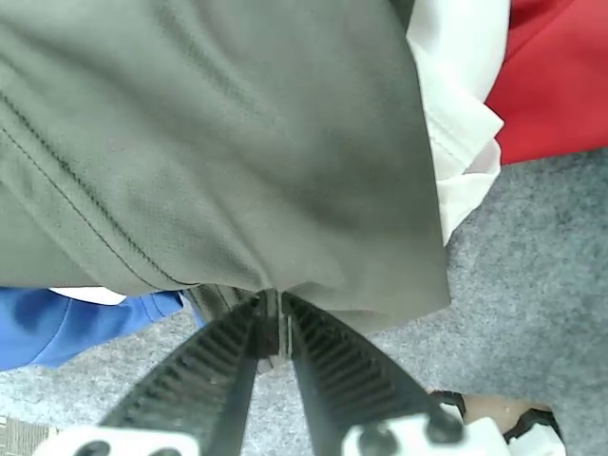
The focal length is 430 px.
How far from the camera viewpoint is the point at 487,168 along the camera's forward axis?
0.527 feet

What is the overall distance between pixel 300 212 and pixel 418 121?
0.049 metres

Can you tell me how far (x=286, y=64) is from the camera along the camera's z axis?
0.386ft

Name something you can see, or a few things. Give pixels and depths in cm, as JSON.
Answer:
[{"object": "blue shirt", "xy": [75, 317], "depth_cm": 18.7}, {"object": "olive-grey shirt", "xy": [209, 142], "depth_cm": 13.5}]

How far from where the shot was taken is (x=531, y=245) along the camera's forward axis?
21.0 cm

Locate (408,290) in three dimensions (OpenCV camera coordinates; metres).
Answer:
(0.042, 0.024, 0.170)

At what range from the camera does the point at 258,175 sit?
0.138 m

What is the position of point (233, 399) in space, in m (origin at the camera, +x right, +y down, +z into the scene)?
(-0.015, 0.036, 0.090)

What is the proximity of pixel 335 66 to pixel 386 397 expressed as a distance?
0.271ft

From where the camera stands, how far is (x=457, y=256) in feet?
0.694

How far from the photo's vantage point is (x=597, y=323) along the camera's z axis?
0.223 metres

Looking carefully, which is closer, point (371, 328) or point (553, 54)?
point (553, 54)

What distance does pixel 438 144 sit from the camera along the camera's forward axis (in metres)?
0.146

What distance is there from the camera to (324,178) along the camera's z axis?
0.432ft

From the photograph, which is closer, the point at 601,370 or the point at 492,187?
the point at 492,187

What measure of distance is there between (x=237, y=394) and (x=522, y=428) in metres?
0.220

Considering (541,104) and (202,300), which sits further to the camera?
(202,300)

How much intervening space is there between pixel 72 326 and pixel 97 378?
73mm
